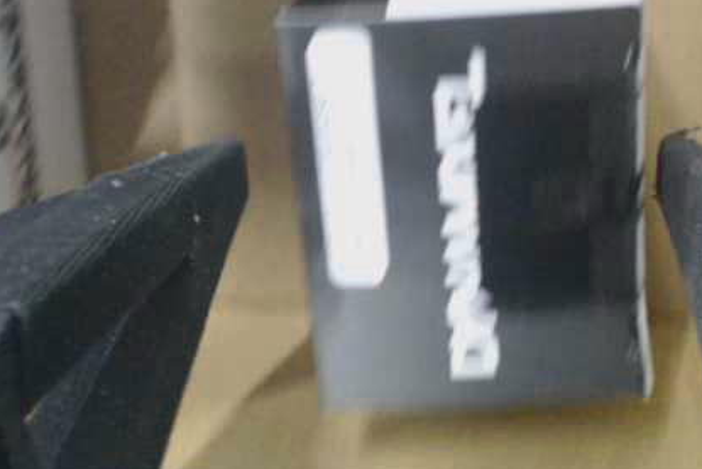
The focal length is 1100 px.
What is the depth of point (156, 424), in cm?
12.5
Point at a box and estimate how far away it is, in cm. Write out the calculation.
Position in the image: (462, 71)
Endpoints: (299, 181), (642, 163)
Size in the image = √((642 − 299)² + (181 − 163)²) = 343 px
Real size ≈ 4.6 cm
Depth = focal length × real size / size in the image = 1100 × 4.6 / 343 = 14.8 cm
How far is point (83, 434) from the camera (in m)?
0.119
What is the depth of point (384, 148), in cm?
14.7
